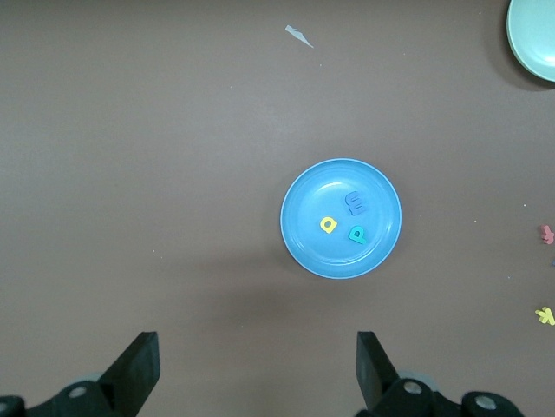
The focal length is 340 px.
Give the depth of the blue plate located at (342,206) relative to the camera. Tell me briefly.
56.2cm or so.
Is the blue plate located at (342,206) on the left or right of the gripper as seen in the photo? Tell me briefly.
Hmm, right.
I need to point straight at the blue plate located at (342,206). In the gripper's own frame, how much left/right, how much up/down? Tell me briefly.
Move the gripper 11.3cm right and 3.7cm up.
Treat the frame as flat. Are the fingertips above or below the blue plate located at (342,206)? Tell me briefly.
The fingertips appear below the blue plate located at (342,206) in the frame.
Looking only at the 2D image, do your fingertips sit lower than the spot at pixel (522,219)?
Yes.
